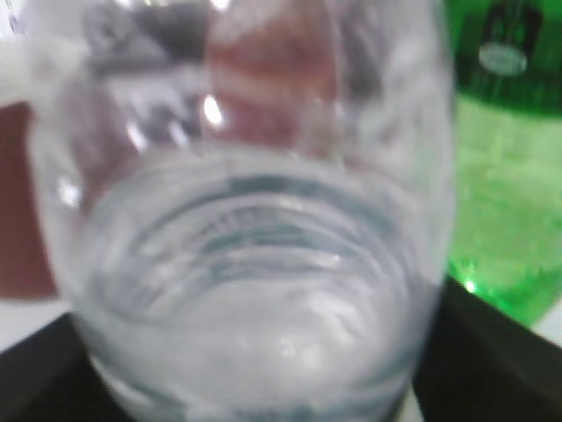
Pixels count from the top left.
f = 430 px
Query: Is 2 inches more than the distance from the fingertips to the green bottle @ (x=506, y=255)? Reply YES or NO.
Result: NO
